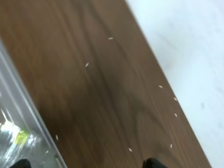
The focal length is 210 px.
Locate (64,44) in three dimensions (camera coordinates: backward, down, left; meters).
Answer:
(-0.317, -0.060, 0.073)

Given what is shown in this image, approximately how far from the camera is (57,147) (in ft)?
0.890

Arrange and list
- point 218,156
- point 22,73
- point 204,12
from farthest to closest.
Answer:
point 218,156 → point 204,12 → point 22,73

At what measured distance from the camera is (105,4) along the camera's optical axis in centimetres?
38.4

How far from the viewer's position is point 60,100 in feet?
0.955

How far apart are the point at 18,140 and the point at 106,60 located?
18.7 cm

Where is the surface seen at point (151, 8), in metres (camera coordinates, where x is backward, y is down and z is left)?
(-0.389, -0.133, -0.069)

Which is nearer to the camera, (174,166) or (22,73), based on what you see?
(22,73)

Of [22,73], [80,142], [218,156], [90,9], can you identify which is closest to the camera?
[22,73]

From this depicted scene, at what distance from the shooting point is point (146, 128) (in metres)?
0.365

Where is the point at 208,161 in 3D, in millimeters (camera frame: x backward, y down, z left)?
(-427, 153, -189)

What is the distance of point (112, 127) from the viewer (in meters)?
0.328

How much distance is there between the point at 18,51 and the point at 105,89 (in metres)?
0.143

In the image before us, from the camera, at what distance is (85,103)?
1.024ft

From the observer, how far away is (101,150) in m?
0.307

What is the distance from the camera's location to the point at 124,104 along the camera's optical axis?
0.351 metres

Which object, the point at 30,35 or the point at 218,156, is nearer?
the point at 30,35

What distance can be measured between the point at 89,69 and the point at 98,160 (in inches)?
5.46

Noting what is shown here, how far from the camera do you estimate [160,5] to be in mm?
374

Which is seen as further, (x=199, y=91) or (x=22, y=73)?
(x=199, y=91)

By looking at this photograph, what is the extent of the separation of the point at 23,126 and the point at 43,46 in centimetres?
11.9

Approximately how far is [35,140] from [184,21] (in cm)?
29.2

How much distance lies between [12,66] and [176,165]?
1.046 feet
